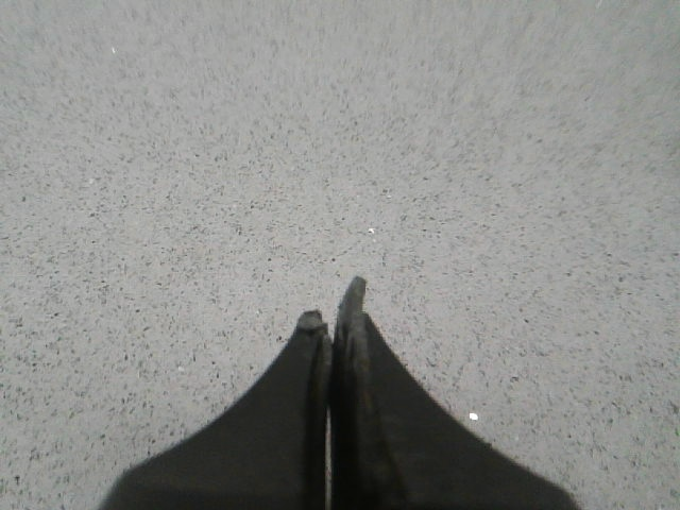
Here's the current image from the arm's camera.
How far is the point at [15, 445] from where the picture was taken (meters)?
0.27 meters
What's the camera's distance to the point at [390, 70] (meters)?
0.44 meters
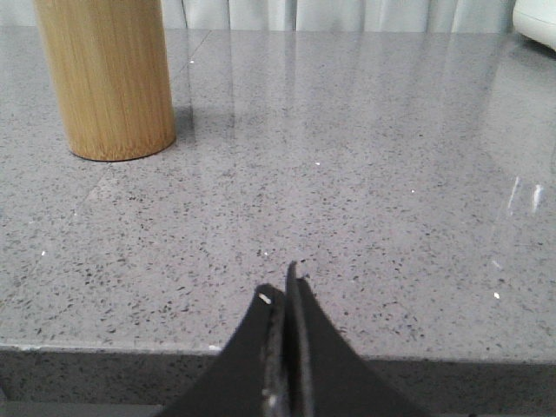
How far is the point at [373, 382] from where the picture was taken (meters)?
0.07 meters
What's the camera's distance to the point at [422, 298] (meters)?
0.20 meters
